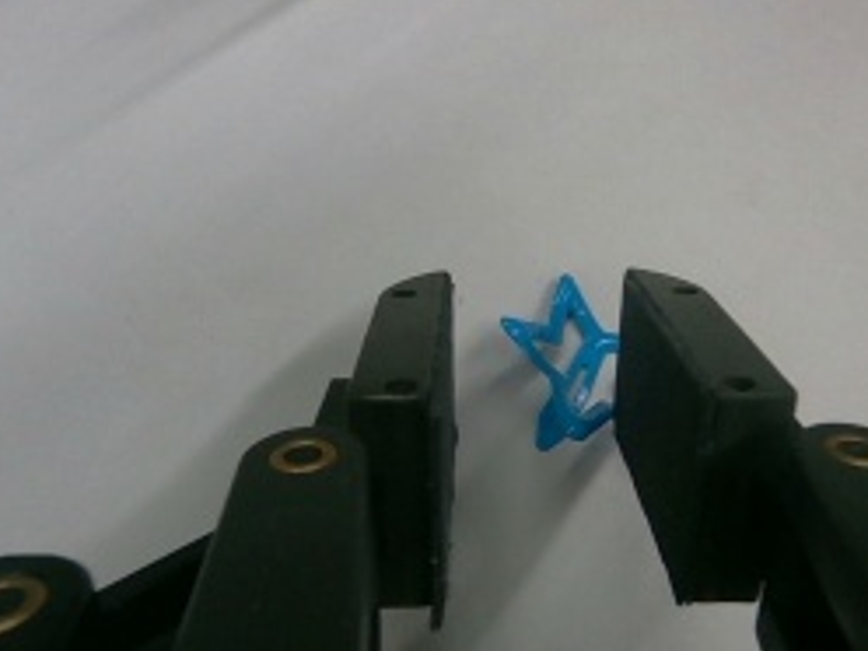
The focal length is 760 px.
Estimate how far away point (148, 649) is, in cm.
6.5
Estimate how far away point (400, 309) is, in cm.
9.3
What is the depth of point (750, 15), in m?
0.155
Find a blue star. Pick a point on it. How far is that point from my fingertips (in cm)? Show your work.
Where the fingertips would meet: at (554, 385), depth ~ 11.2 cm
Blue star: at (558, 362), depth ~ 11.9 cm
Forward = object depth - fingertip depth = 11.9 - 11.2 = 0.7 cm
Right of the fingertips ~ 0.1 cm
Down from the fingertips ~ -0.3 cm
Straight-line distance = sqrt(forward**2 + right**2 + down**2) = sqrt(0.7**2 + 0.1**2 + (-0.3)**2) = 0.8 cm
